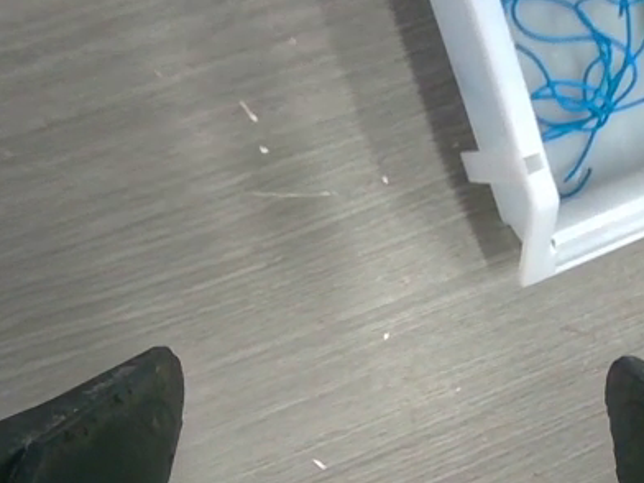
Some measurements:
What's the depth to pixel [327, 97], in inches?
13 in
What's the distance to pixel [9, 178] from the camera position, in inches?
12 in
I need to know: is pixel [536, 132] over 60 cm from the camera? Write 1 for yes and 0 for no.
0
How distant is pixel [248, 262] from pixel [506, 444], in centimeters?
16 cm
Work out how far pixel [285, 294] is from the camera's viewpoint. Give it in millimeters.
327 mm
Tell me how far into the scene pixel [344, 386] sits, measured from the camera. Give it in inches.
13 in
